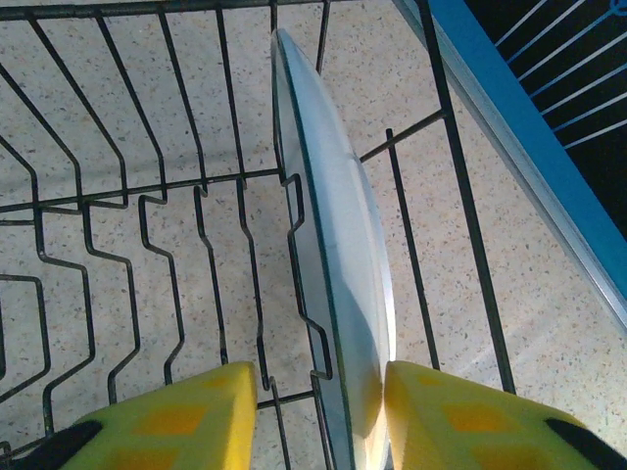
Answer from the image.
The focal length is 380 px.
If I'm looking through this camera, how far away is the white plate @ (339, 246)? approx. 3.5 inches
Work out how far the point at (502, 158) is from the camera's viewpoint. approx. 12.7 inches
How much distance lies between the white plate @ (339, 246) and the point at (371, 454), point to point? approx. 2.0 inches
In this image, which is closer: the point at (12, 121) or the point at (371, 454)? the point at (371, 454)
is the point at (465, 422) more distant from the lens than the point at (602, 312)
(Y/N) N
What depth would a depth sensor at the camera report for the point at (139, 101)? approx. 10.7 inches
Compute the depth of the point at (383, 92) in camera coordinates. approx. 12.1 inches
